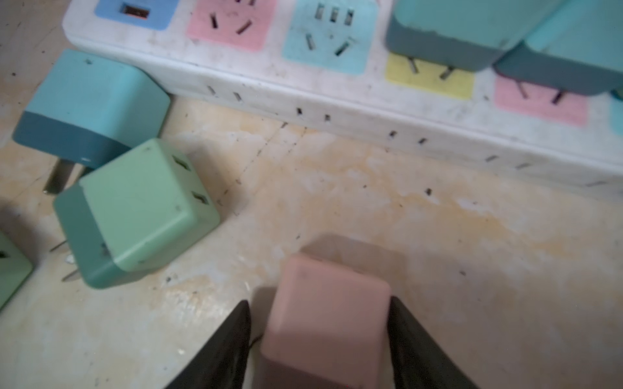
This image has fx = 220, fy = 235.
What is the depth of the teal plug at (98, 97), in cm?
8.8
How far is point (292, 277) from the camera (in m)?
0.078
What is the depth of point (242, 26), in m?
0.091
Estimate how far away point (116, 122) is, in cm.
9.1
